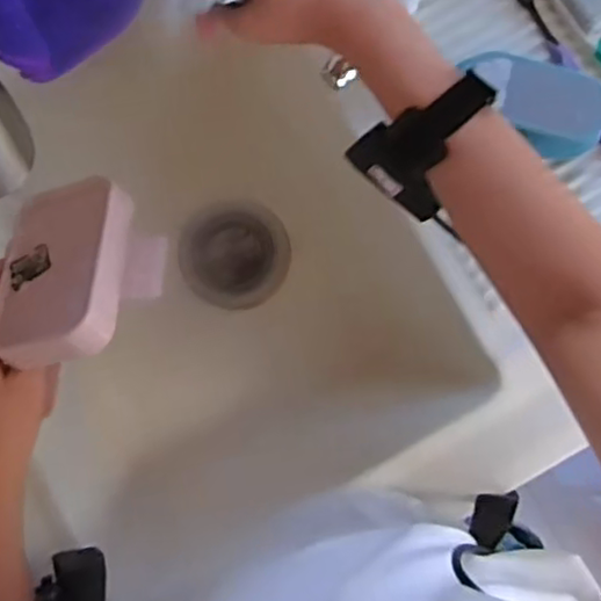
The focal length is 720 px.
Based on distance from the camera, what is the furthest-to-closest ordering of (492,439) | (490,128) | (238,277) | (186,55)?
(238,277)
(186,55)
(492,439)
(490,128)

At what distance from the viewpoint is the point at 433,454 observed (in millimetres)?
562

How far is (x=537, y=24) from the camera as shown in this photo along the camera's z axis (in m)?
0.57

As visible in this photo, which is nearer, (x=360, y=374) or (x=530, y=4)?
(x=530, y=4)

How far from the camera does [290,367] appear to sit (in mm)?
733

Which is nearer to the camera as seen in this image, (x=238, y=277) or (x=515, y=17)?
(x=515, y=17)

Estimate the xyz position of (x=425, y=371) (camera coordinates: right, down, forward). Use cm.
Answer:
(11.1, 6.2, 68.3)

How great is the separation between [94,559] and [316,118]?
0.42 meters

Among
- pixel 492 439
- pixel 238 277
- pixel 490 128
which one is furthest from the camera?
pixel 238 277

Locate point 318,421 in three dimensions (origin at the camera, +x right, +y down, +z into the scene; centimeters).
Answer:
(1.5, 11.6, 72.5)

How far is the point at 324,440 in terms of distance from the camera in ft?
2.37

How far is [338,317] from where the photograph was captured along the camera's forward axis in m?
0.72

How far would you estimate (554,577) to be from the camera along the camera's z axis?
0.45 m

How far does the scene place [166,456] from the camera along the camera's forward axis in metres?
0.70

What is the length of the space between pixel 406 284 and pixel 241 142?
8.18 inches

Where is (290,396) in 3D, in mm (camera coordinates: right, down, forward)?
(-12, 93, 732)

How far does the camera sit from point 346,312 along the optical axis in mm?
714

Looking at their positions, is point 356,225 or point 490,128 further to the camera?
point 356,225

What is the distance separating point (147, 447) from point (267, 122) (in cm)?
33.2

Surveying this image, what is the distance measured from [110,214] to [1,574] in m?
0.22

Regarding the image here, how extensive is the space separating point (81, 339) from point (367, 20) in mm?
249

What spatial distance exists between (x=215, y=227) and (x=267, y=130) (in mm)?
113

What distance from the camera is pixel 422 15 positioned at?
0.56 m
